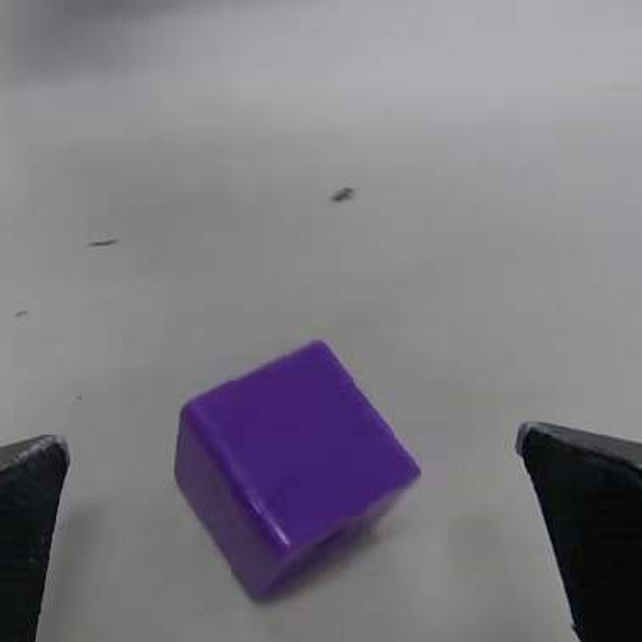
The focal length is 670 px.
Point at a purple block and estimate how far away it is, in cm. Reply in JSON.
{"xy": [289, 462], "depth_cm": 10.7}
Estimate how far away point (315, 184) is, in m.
0.19
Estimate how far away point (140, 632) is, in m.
0.12
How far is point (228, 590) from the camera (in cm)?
12.4
